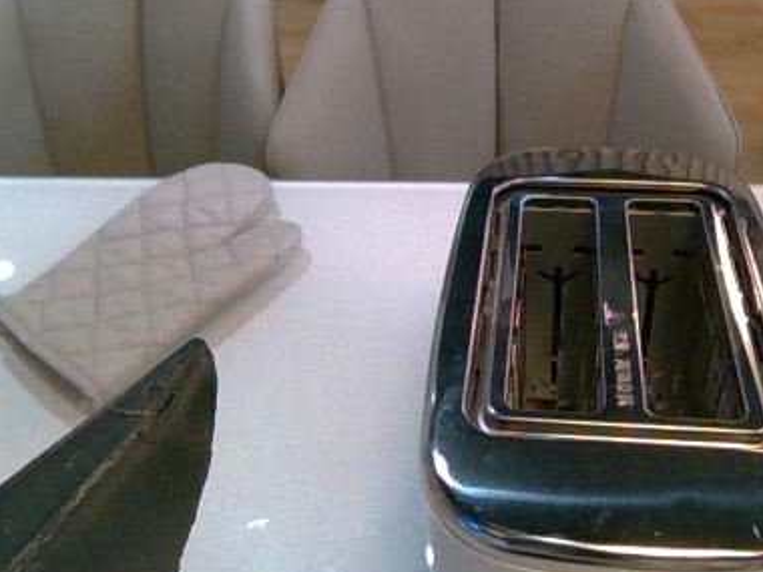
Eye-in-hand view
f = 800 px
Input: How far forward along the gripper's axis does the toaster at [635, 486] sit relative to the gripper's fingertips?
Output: ~10.7 centimetres
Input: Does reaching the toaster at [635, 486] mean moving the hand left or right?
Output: right
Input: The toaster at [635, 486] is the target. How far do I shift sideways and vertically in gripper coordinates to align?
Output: 4.4 centimetres right, 14.9 centimetres down
